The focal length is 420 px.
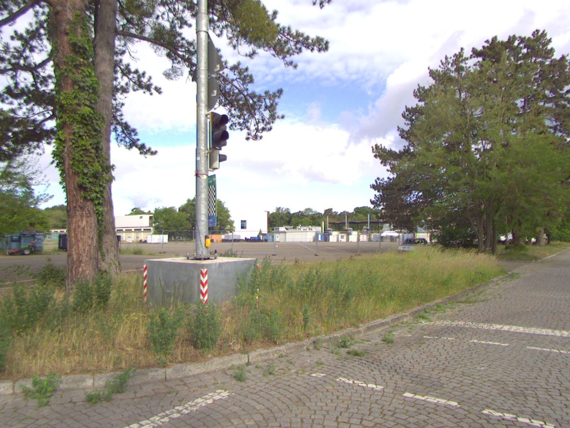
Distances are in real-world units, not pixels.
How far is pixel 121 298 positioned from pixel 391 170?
120 feet

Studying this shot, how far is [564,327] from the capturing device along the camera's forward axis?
7299mm

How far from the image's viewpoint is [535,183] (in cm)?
2977

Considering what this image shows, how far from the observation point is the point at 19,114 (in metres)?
12.0

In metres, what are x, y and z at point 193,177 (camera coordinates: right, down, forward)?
(-1.57, -0.59, 7.11)

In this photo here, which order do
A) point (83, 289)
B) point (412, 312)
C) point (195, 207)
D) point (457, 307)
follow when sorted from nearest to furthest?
point (83, 289) < point (195, 207) < point (412, 312) < point (457, 307)

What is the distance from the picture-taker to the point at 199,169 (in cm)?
707

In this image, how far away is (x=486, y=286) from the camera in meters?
14.1

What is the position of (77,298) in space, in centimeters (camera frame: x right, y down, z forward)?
(-309, 121, 598)

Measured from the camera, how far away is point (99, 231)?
9.61 meters

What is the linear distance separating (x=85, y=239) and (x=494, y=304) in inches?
352

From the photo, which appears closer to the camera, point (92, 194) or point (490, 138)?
point (92, 194)

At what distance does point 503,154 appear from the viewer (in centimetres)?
3277

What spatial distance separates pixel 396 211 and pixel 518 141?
13.4m

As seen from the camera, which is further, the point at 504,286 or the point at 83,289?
the point at 504,286

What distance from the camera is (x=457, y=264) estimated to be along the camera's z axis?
49.6 feet

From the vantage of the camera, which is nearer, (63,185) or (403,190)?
(63,185)

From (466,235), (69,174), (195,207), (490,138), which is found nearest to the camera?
(195,207)

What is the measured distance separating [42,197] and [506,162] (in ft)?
106

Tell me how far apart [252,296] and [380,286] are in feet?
12.2

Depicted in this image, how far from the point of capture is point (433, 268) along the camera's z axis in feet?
41.7

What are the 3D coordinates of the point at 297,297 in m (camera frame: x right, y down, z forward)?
(0.21, 1.42, 7.46)

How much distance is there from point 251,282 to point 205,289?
105 cm
